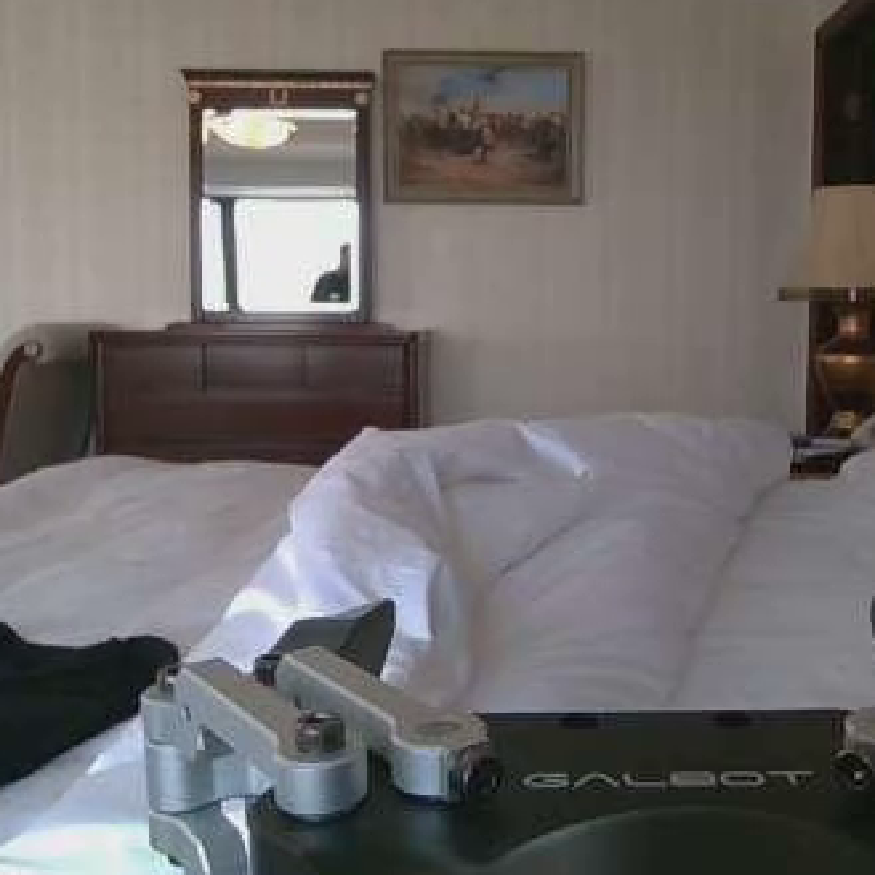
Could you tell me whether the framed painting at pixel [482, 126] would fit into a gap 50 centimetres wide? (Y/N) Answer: N.
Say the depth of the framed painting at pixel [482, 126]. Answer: The camera is 417 centimetres from the framed painting at pixel [482, 126].
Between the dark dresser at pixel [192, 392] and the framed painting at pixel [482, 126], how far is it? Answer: It comes to 151 centimetres.
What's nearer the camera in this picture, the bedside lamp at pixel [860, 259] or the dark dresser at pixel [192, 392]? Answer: That would be the bedside lamp.
